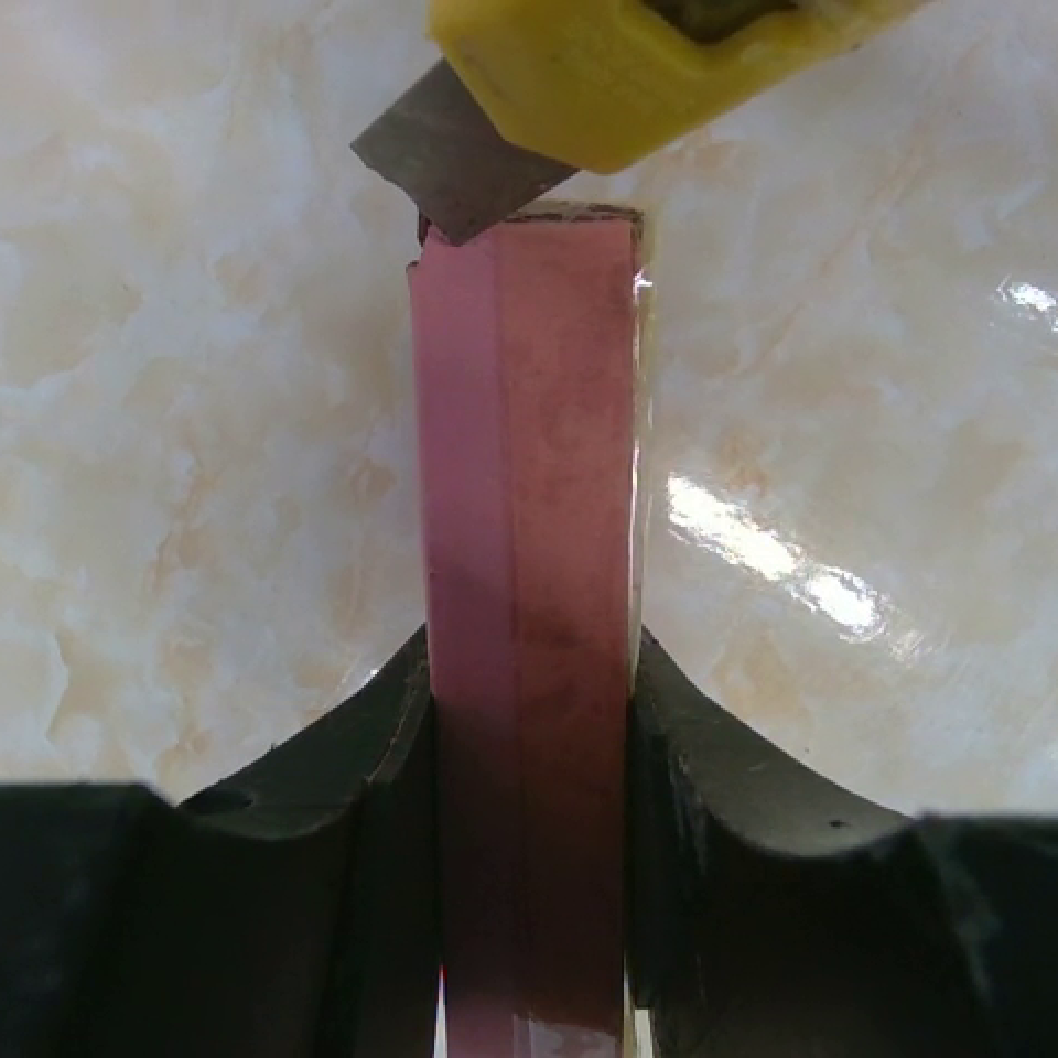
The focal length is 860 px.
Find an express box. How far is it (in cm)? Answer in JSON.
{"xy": [530, 552], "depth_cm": 10.0}
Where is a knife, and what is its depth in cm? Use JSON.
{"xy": [664, 62], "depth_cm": 6.2}
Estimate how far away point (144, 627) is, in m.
0.193
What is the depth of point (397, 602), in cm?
18.8
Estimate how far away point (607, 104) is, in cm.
6.6
